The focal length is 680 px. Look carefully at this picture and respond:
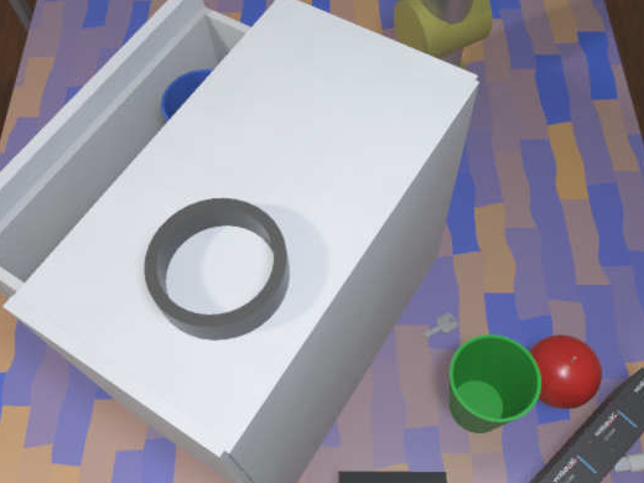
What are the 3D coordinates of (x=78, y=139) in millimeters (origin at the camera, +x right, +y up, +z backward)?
(-204, 85, -562)

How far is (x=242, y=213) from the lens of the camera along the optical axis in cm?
45.2

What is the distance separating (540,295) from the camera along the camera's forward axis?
29.98 inches

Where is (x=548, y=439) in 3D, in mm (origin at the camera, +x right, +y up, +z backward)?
(228, -199, -689)

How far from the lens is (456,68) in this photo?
1.738 ft

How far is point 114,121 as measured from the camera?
581 mm

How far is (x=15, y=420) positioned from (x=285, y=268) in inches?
18.02

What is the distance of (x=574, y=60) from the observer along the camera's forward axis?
91.6cm

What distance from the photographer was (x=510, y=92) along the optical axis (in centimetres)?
89.6

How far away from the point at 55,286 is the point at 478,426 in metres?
0.408

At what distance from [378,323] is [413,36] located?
33.5 centimetres

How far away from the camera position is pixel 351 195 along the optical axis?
1.578 ft

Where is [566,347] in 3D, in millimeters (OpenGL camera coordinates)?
(237, -103, -665)

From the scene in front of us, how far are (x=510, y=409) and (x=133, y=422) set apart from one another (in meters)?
0.389

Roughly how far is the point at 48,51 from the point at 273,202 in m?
0.655

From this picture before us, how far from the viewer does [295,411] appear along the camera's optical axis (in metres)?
0.509

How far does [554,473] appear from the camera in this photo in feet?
1.946

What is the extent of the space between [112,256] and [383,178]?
198mm
